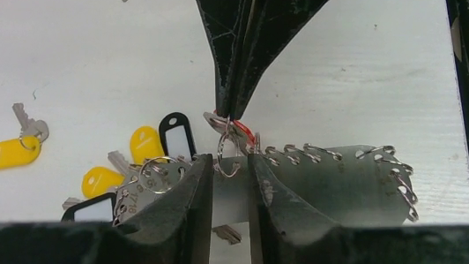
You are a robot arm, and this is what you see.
The z-distance from the camera to the yellow-tagged key at (9, 154) is 25.2 centimetres.
